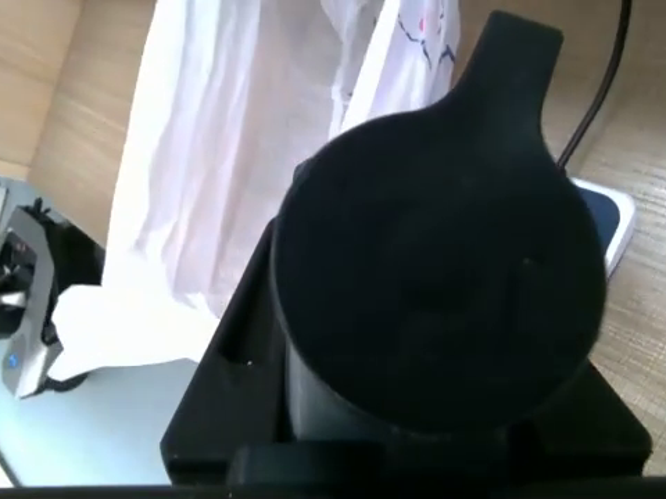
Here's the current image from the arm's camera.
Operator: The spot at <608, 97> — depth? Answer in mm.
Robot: 243
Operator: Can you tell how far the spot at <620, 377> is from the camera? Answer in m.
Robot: 0.227
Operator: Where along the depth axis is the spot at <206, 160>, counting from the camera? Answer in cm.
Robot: 37.3
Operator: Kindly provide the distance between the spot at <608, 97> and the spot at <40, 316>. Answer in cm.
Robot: 160.4
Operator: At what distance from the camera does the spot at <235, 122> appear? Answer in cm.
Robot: 37.1
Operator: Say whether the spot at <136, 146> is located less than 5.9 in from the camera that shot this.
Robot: no
